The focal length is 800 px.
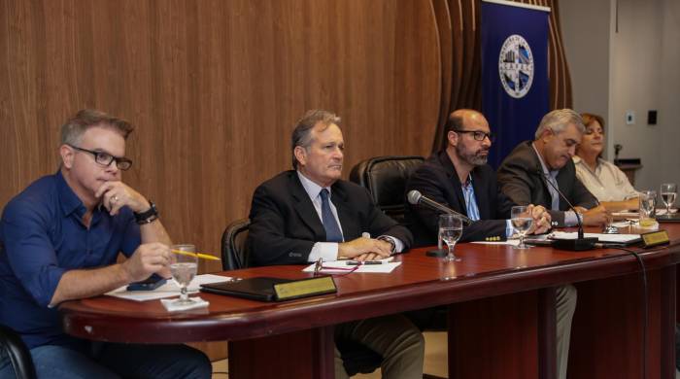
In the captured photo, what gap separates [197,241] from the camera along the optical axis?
4.16 metres

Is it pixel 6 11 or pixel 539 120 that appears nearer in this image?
pixel 6 11

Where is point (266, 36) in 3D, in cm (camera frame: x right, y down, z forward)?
(-41, -85, 441)

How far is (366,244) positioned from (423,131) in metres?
2.75

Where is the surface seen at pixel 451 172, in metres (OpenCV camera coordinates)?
(0.49, -0.08, 3.54)

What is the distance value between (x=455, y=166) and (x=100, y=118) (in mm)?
1767

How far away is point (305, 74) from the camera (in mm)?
4629

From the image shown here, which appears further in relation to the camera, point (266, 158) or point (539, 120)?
point (539, 120)

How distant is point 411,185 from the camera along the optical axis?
3457mm

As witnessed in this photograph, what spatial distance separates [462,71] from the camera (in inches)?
222

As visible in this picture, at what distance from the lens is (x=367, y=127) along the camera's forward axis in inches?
197

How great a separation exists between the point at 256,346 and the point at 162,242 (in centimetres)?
45

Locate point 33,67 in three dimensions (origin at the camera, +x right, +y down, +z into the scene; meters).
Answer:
(-1.35, -0.54, 3.50)

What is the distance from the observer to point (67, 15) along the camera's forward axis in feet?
11.8

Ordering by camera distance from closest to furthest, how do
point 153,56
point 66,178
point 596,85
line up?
point 66,178 → point 153,56 → point 596,85

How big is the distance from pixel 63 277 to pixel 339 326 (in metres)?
1.01

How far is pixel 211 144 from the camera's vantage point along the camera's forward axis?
418cm

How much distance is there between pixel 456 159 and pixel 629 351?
1095mm

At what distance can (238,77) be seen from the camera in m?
4.28

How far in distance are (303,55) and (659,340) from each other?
2492 mm

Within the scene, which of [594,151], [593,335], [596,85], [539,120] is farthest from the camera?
[596,85]

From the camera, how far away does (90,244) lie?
2.34 metres

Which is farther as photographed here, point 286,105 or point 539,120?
point 539,120
